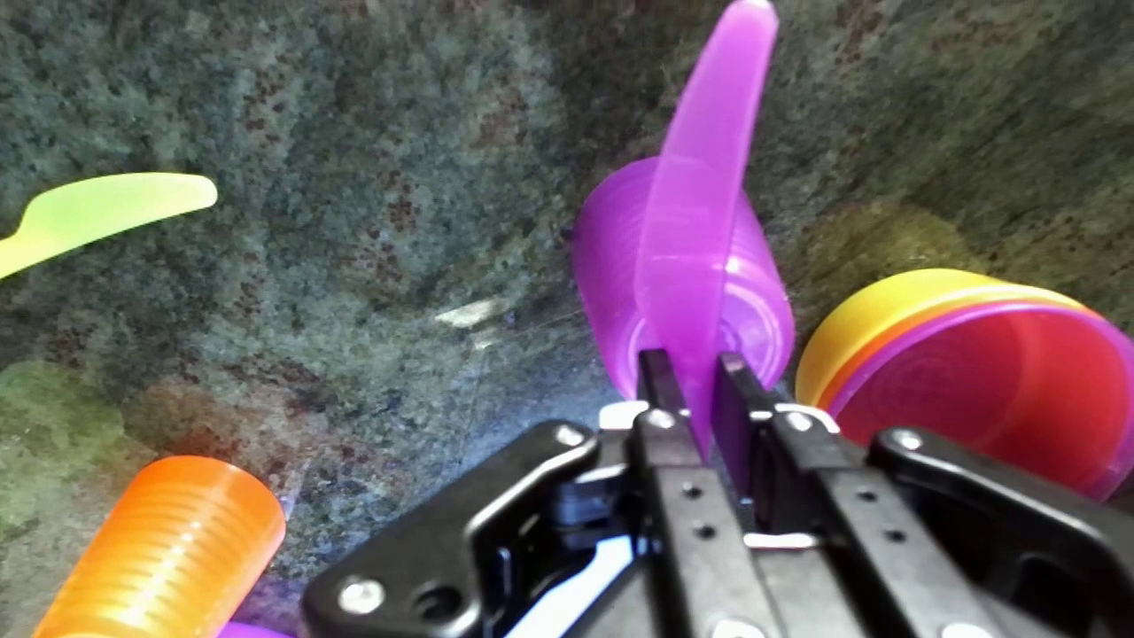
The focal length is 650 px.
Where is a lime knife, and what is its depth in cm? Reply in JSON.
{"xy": [84, 211], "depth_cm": 25.5}
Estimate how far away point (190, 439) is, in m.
0.309
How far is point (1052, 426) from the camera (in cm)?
26.5
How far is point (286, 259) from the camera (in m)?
0.267
